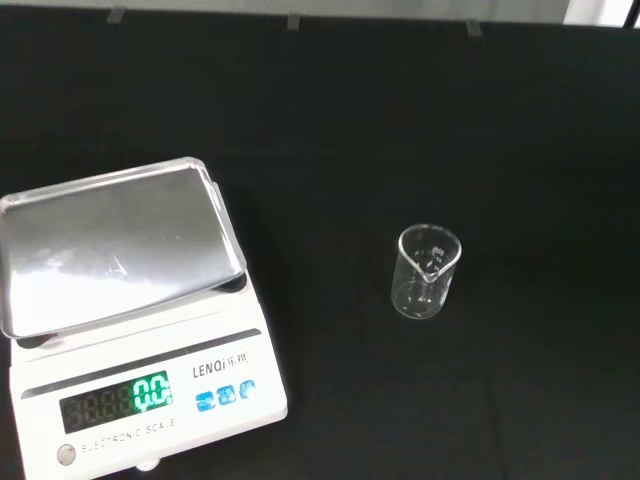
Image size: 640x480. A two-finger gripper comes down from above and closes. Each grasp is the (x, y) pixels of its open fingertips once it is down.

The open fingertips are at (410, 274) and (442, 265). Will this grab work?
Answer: No

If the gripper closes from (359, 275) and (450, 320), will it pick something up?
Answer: No

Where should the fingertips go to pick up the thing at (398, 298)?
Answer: [[383, 255], [465, 277]]

